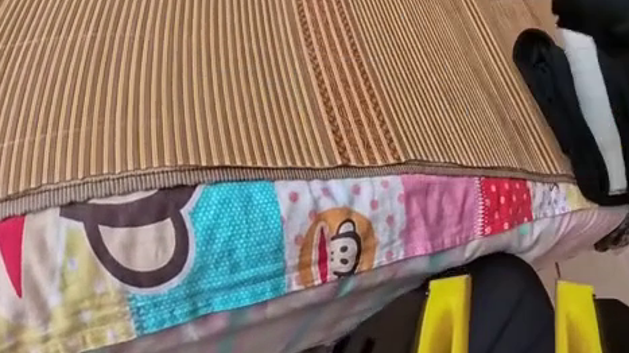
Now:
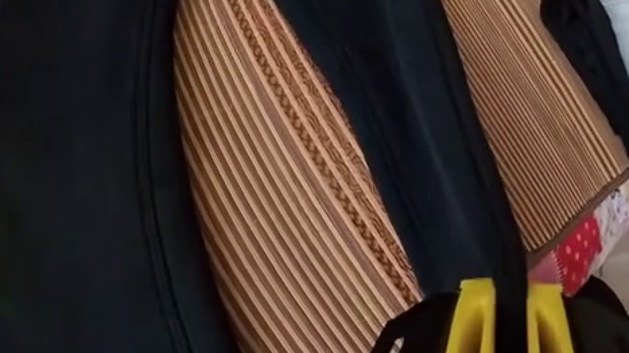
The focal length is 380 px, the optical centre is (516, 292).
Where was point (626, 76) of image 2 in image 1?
[578, 105]
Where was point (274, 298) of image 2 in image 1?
[238, 96]
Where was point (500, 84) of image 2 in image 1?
[462, 74]
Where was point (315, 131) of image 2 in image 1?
[313, 35]
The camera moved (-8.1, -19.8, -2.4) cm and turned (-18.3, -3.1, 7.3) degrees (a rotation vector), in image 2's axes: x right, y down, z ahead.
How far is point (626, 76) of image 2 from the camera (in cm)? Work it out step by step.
Match in image 1: (578, 105)
Lens distortion: too large to triangulate
Depth ≈ 50.7 cm
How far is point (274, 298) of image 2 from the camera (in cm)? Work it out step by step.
Match in image 1: (238, 96)
Lens distortion: too large to triangulate
Depth ≈ 21.1 cm
